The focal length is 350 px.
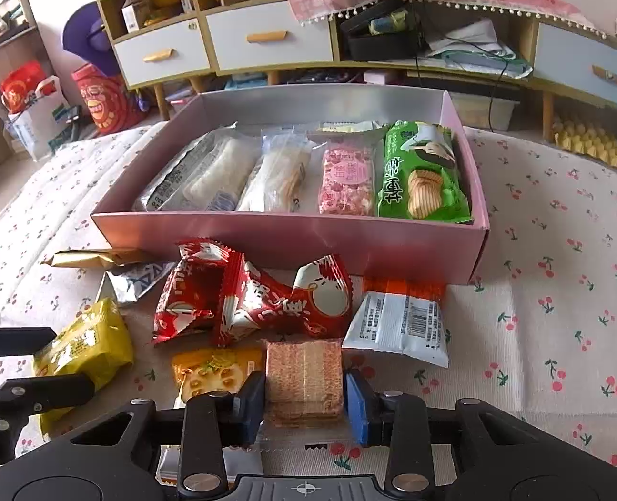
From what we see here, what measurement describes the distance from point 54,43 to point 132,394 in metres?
1.903

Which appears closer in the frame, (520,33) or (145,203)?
(145,203)

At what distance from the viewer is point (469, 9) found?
71.3 cm

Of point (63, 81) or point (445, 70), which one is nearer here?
point (445, 70)

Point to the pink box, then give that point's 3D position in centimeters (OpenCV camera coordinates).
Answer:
(288, 245), at (-1.1, -0.2, 19.2)

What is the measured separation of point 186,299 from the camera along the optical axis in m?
0.173

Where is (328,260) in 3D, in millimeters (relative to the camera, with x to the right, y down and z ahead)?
(10, 5, 184)

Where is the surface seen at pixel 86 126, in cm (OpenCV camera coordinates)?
(-100.4, -60.0, 133.4)

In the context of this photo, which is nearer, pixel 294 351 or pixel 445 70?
pixel 294 351

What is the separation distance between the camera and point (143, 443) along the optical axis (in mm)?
65

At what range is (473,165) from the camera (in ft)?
0.643

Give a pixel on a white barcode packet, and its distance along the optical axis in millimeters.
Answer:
[402,322], 158 millimeters

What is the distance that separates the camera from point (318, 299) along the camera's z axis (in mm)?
165

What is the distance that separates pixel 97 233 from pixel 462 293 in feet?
0.915

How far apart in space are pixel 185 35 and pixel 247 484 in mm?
1141

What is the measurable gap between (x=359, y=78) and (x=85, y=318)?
37.11 inches

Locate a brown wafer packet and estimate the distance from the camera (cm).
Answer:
(304, 379), 11.7 cm

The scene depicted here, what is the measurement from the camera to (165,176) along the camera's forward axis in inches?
9.52

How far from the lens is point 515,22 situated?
2.320 ft

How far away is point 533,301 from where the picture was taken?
17.4cm

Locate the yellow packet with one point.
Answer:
(87, 341)
